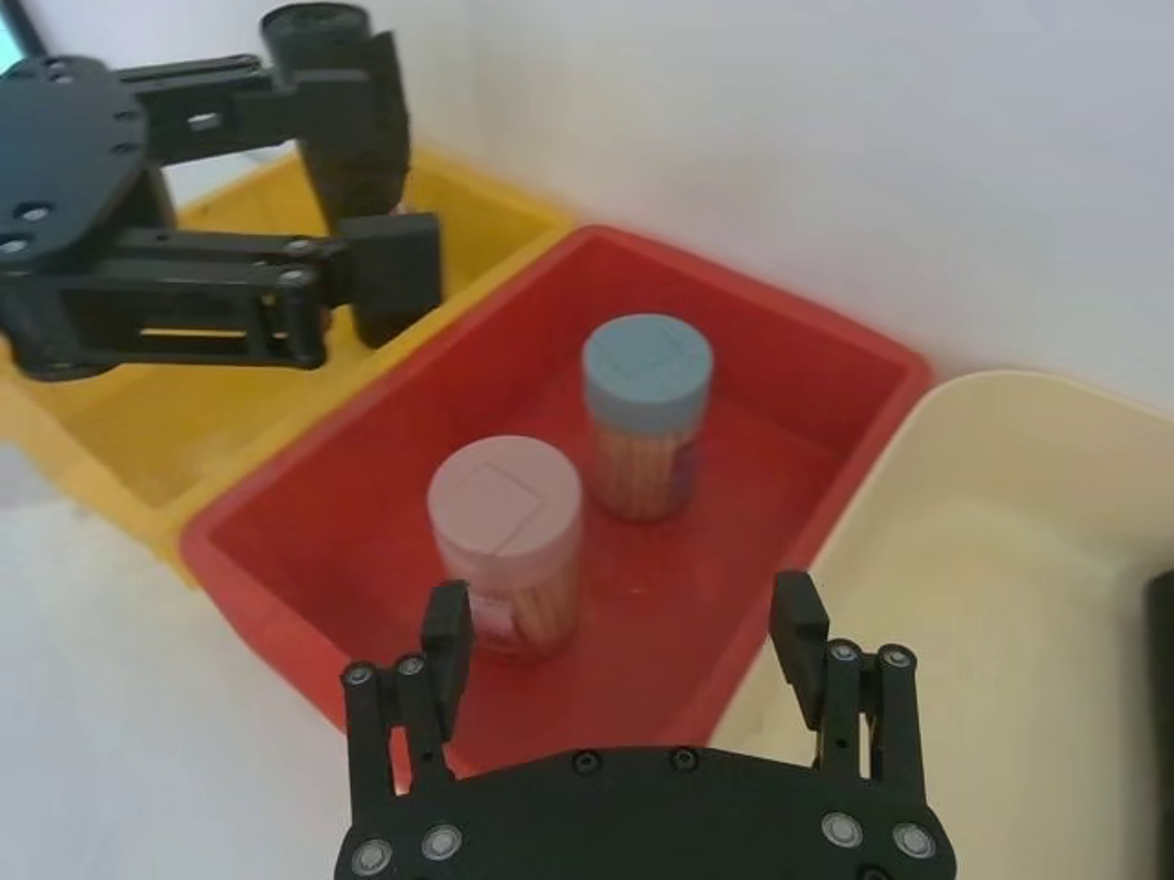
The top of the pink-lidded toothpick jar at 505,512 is 8.3 cm above the work surface.
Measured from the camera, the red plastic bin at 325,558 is 29.6 cm away.
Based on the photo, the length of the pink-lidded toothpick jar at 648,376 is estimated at 9.0 cm.
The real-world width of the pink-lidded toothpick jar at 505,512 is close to 4.5 cm.
